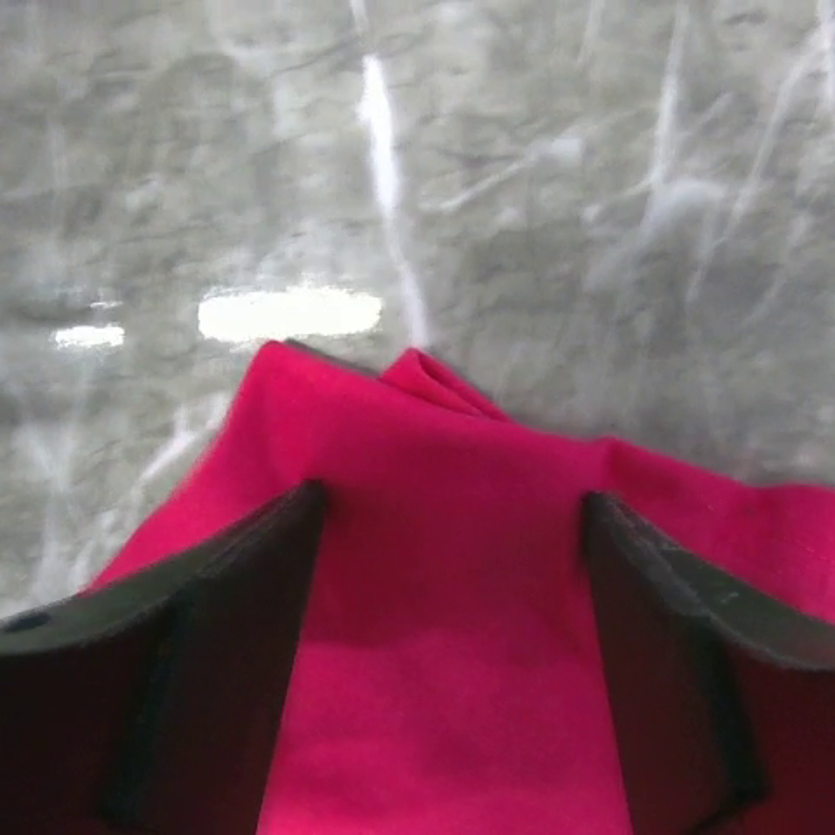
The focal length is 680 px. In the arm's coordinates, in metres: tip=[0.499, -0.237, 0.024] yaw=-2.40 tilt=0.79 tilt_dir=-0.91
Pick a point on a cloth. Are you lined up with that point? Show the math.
Cloth: at (447, 700)
Where the gripper would land if lowered straight down: (450, 502)
Gap right in the picture ≈ 0.000 m
Gap up in the picture ≈ -0.047 m
Picture right, in the arm's axes = (cos(yaw), sin(yaw)) = (cos(-2.40), sin(-2.40)) = (-0.737, -0.675)
Picture up, in the arm's axes = (-sin(yaw), cos(yaw)) = (0.675, -0.737)
Move = gap right × picture right + gap up × picture up = 0.000 × (-0.737, -0.675) + (-0.047) × (0.675, -0.737) = (-0.032, 0.035) m
Goal = tip + move = (0.499, -0.237) + (-0.032, 0.035) = (0.467, -0.202) m
Length of the move = √((-0.032)² + 0.035²) = 0.047 m
Lined up (within 0.02 m)? 0.047 ≥ 0.02, so no
